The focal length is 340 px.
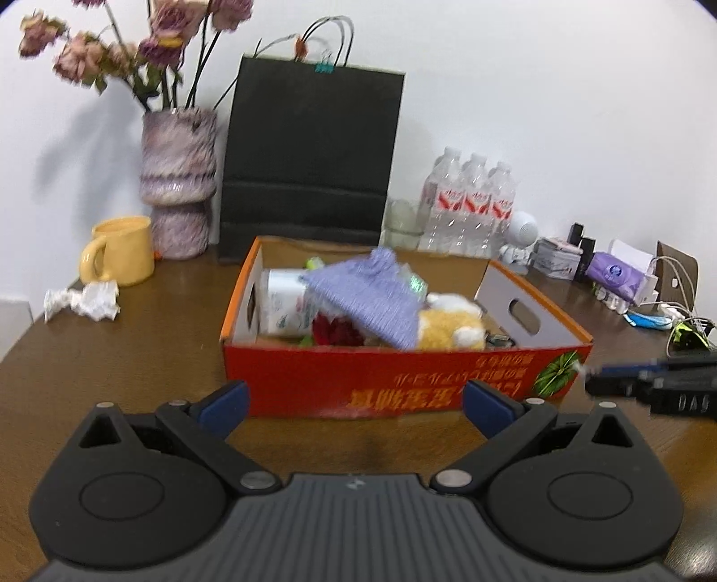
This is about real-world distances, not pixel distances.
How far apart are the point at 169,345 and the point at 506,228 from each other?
25.89 inches

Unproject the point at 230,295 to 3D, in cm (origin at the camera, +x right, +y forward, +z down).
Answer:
(-16.2, 40.7, -0.6)

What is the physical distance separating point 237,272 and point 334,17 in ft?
1.62

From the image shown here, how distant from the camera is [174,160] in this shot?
406mm

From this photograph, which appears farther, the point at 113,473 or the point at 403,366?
the point at 403,366

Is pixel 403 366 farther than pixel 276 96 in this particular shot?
No

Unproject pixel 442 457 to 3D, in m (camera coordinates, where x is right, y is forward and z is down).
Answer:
(0.063, 0.225, 0.117)

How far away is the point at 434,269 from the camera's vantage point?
456 millimetres

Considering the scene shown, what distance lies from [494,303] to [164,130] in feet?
1.77

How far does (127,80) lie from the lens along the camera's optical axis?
31.9 centimetres

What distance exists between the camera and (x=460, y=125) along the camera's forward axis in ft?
1.93

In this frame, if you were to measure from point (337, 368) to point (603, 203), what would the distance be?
94.0 cm

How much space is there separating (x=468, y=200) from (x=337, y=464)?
0.55m

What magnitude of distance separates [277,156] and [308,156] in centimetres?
4.6

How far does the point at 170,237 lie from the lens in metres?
0.47

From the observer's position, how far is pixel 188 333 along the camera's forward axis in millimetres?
320

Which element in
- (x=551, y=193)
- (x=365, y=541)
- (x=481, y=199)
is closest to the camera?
(x=365, y=541)

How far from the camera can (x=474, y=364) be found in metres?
0.24

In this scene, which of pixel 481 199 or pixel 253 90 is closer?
pixel 253 90

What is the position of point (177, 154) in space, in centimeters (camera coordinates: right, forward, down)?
(-26.2, 40.5, -21.2)

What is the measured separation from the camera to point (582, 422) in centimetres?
7.8

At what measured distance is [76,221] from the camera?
1.641 ft

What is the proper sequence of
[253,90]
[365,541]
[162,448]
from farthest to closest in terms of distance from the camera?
1. [253,90]
2. [162,448]
3. [365,541]
